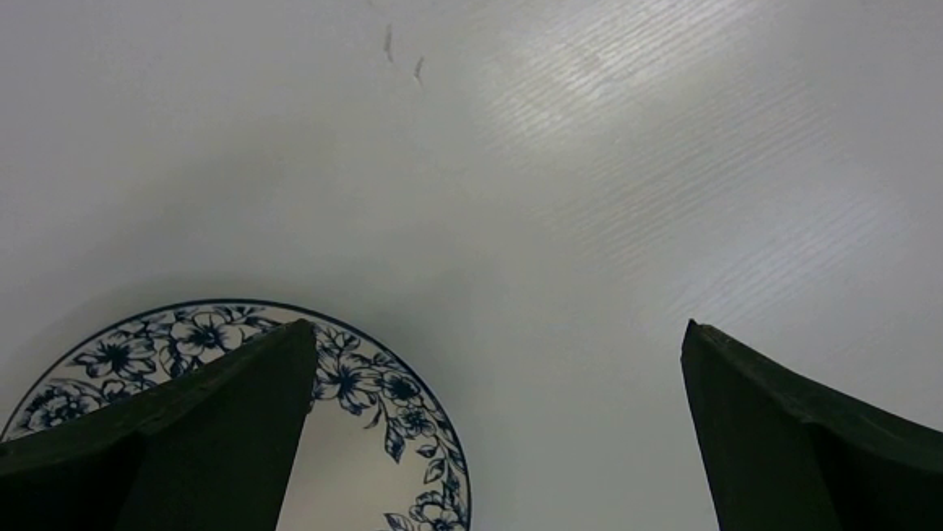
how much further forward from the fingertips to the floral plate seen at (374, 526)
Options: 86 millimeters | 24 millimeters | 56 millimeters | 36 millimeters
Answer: 24 millimeters
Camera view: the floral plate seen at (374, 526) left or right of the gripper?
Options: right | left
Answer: left
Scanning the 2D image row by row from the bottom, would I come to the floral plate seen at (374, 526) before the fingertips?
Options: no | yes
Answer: yes
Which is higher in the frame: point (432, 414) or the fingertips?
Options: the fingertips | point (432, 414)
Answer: the fingertips
